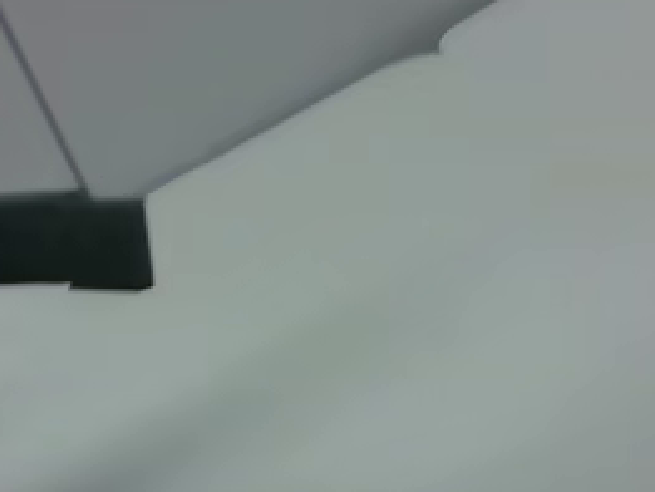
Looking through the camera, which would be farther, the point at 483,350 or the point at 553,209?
the point at 553,209

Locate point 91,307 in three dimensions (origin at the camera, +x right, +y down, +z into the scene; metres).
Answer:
(-0.111, 0.029, 0.710)

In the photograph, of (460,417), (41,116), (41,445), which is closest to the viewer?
(460,417)

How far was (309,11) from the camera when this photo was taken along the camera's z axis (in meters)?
0.871

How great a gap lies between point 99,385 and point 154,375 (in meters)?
0.028

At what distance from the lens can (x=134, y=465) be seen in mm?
547

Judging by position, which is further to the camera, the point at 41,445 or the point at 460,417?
the point at 41,445

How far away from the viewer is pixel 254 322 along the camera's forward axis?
0.625m

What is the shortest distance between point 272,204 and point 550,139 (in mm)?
141

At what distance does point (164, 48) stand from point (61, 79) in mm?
61

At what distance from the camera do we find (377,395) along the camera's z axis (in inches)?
20.81

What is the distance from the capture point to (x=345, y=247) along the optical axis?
662mm

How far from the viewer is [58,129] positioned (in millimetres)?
808

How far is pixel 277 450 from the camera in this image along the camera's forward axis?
518 mm

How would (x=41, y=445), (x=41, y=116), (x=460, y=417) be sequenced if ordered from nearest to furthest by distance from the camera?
(x=460, y=417)
(x=41, y=445)
(x=41, y=116)

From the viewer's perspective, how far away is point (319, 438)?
51.5 cm

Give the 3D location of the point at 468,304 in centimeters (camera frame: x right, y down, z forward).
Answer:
(5.2, 2.2, 57.0)

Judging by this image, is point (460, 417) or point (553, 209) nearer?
point (460, 417)

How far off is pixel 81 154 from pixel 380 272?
0.253 meters

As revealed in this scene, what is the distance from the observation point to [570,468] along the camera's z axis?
44.3 centimetres

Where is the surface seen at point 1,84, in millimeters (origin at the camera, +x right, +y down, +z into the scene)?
(-169, -84, 789)

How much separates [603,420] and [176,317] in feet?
0.816

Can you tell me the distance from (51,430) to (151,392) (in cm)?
4.4
